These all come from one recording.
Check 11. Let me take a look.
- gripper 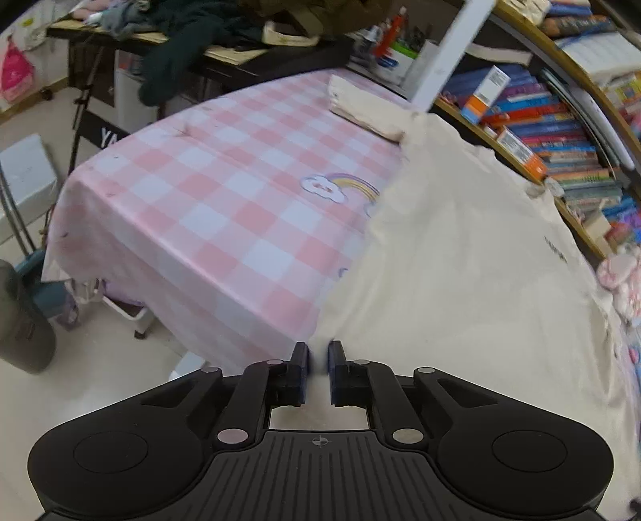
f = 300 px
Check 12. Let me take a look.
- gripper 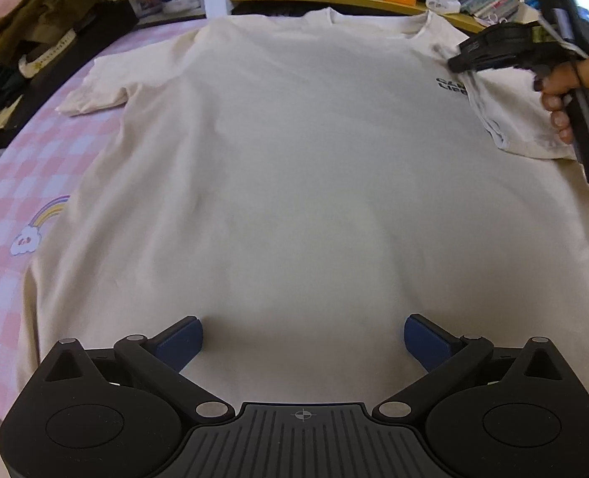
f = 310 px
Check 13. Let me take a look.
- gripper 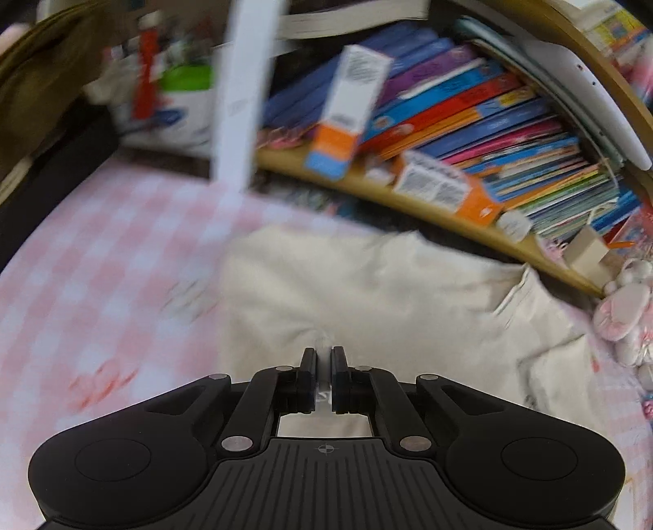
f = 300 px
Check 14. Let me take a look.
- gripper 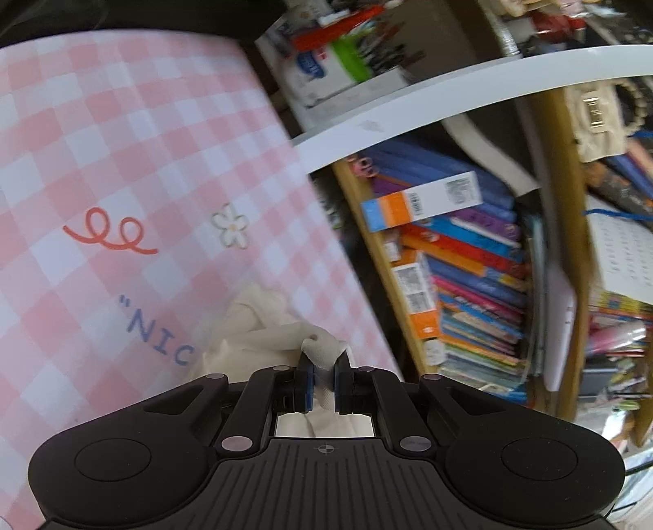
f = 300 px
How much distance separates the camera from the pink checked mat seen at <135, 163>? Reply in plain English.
About 15.8 cm.

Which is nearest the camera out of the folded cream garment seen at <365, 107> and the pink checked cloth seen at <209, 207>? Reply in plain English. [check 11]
I'd say the pink checked cloth.

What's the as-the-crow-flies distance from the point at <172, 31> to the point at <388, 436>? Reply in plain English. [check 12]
Somewhere around 57.1 cm.

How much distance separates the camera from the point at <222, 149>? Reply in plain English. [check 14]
Roughly 23.4 cm.

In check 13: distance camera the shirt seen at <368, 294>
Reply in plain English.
Estimated at 28.1 cm.

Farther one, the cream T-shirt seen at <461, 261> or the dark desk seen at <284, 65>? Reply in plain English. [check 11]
The dark desk, it's more distant.

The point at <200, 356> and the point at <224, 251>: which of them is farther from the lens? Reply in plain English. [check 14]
The point at <224, 251>, I'd say.

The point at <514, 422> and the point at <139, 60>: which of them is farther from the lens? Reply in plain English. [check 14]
The point at <139, 60>, it's more distant.

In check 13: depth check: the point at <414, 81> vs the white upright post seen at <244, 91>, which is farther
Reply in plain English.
The point at <414, 81>, it's more distant.

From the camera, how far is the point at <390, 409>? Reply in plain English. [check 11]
That's 7.0 cm.

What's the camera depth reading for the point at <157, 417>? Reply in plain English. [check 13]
It's about 6.2 cm away.

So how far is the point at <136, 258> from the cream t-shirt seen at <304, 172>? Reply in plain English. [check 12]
About 12.5 cm, straight-line.

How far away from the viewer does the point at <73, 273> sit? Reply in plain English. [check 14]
Approximately 11.6 cm.

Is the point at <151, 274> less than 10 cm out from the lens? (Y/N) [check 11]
N

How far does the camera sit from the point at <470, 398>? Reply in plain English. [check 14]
Roughly 7.7 cm from the viewpoint.

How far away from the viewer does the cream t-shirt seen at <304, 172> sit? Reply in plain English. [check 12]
The camera is 21.3 cm from the cream t-shirt seen at <304, 172>.

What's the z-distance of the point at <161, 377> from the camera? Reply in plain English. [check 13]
17.8 cm, roughly.

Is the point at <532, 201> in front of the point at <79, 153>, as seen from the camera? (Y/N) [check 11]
Y

